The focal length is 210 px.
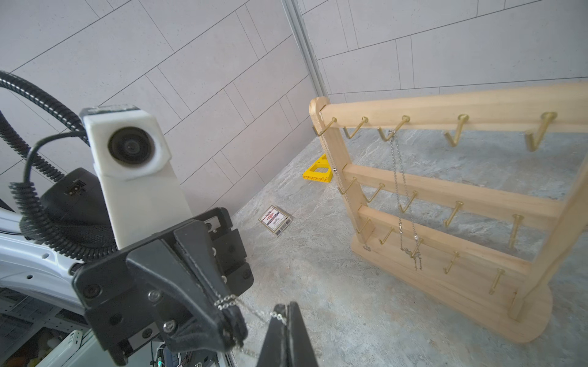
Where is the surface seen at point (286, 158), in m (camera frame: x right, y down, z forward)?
(0.006, -0.138, 0.848)

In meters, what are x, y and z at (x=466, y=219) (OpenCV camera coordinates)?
(0.317, 0.041, 0.358)

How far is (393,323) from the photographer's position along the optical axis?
1.031 ft

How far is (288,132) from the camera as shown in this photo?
0.817 meters

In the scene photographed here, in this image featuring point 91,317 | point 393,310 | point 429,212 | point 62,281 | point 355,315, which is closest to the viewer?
point 91,317

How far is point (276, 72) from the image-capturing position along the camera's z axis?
2.375 ft

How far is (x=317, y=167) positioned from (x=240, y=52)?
16.43 inches

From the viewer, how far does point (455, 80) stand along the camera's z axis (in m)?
0.482

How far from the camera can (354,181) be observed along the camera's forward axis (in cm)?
30.1

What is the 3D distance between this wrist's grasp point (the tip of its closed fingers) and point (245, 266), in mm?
102

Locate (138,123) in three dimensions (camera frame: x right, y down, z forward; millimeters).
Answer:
(-93, -42, 131)

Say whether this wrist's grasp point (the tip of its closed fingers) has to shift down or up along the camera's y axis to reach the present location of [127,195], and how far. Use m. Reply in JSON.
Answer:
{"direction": "up", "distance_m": 0.050}

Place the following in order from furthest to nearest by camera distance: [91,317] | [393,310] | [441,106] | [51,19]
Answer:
1. [51,19]
2. [393,310]
3. [441,106]
4. [91,317]

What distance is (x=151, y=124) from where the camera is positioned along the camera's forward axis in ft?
0.446

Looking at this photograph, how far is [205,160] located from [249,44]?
1.226 ft

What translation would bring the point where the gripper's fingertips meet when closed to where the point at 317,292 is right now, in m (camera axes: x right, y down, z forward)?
(0.063, 0.127, 0.306)

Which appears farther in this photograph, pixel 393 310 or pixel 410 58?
pixel 410 58

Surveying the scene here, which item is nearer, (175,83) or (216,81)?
(175,83)

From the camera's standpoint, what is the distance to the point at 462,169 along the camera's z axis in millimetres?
422

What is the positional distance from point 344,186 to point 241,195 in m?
0.546

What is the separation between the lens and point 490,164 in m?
0.401

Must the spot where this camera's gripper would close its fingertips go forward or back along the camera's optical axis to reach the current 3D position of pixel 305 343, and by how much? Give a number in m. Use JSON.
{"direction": "back", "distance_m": 0.026}

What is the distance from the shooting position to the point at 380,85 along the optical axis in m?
0.630

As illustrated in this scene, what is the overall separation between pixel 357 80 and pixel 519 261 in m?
0.625

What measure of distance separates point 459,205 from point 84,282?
0.308 metres

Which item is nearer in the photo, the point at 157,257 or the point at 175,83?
the point at 157,257

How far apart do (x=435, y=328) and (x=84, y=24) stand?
884 millimetres
